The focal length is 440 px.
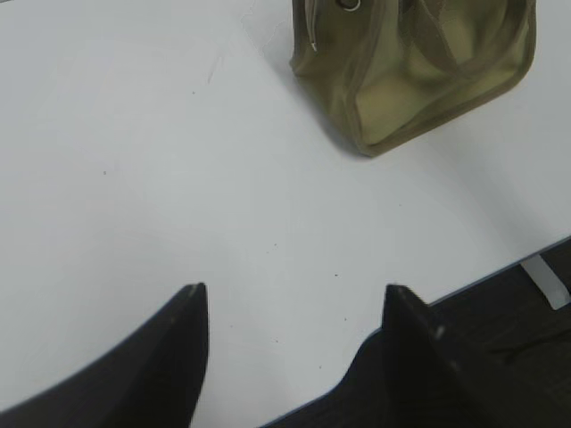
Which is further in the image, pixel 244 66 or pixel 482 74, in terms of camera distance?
pixel 244 66

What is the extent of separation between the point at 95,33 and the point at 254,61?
207mm

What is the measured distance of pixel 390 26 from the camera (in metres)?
0.333

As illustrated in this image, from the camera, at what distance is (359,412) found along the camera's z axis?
0.310 m

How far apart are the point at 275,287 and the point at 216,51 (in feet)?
0.989

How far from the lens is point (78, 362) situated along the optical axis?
335 mm

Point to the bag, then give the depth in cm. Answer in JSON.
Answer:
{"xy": [419, 71], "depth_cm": 39.3}

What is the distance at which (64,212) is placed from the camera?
40.6 centimetres

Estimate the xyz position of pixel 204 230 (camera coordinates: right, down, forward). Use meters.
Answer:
(-0.072, 0.028, 0.390)

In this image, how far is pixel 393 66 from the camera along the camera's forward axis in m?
0.373

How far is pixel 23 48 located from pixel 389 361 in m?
0.588

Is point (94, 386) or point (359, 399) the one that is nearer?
point (94, 386)

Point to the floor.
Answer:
[527, 312]

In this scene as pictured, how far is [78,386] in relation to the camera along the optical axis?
0.238 feet

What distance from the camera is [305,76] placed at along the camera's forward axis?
1.511 ft

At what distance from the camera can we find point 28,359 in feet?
1.104

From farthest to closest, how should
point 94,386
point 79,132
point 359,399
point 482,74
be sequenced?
point 79,132
point 482,74
point 359,399
point 94,386

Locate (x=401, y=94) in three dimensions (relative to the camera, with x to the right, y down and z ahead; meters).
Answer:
(0.104, -0.095, 0.397)
